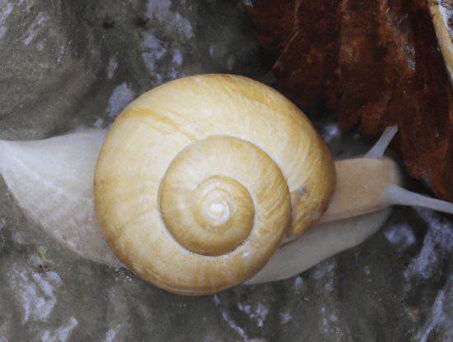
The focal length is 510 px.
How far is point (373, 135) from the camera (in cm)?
5.9
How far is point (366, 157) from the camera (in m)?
0.059
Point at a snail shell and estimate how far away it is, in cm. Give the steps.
Location: (209, 181)
Opposite edges: (102, 230), (316, 133)
Size in the image = √((316 - 102)² + (230 - 133)²) = 235 px
Real size ≈ 2.1 cm
Depth = focal length · real size / size in the image = 510 · 2.1 / 235 = 4.6 cm
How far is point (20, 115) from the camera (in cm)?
5.6
